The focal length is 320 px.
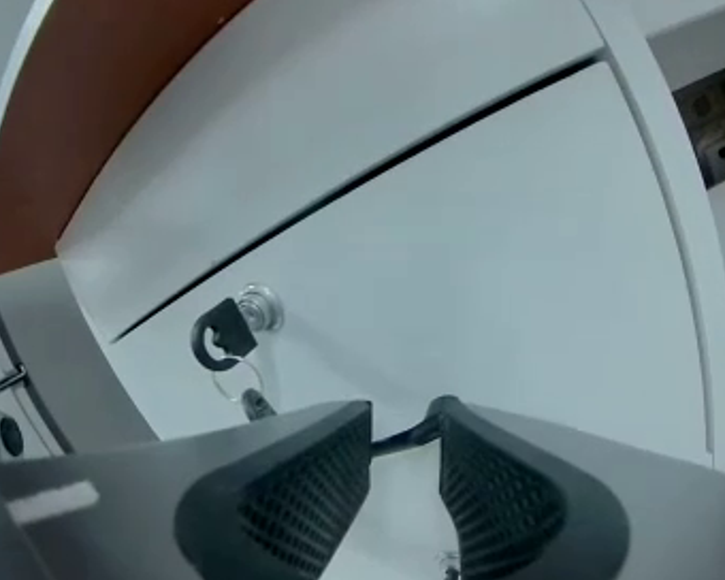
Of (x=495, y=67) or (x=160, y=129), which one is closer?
(x=495, y=67)

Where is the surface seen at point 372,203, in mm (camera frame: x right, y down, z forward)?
(3, -26, 96)

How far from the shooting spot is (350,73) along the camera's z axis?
0.085 metres

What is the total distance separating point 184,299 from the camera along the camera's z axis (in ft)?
0.457

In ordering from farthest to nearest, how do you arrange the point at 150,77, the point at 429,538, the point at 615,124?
the point at 429,538 > the point at 150,77 > the point at 615,124

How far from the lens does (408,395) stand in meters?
0.116

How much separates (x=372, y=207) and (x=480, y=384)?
0.069 m

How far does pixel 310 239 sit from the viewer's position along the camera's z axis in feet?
0.351

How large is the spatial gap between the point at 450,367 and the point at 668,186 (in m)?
0.090

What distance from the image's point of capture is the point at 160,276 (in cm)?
14.1

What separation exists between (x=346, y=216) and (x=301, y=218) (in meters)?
0.019

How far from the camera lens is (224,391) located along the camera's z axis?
0.151 meters

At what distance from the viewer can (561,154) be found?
0.074m

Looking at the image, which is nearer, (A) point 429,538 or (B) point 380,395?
(B) point 380,395

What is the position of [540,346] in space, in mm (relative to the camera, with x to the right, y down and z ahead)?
(56, 19, 94)

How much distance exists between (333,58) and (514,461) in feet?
0.408

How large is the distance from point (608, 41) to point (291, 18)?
0.330ft

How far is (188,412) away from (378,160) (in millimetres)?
167

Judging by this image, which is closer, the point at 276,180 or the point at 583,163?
the point at 583,163

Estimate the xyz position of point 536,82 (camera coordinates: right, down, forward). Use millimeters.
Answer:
(47, -57, 70)

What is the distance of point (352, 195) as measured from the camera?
97 millimetres

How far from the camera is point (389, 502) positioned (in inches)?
5.72

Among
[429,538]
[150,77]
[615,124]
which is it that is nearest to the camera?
[615,124]
